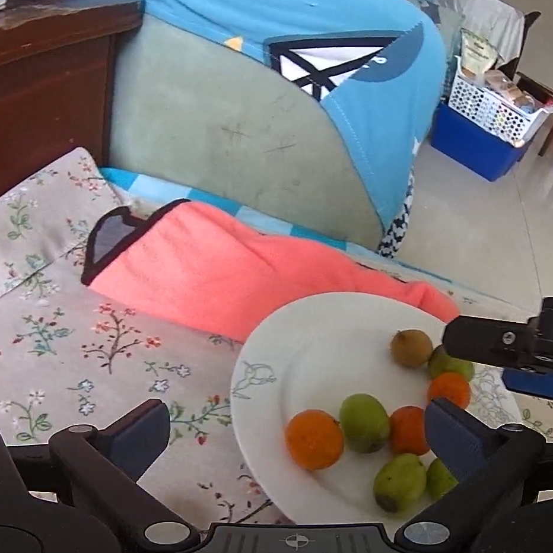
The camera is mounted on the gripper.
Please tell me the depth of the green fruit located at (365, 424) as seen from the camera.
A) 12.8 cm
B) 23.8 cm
B
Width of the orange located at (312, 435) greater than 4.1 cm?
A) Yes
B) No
B
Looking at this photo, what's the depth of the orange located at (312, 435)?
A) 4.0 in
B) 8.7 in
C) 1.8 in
B
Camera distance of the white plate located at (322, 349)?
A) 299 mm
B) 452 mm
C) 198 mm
A
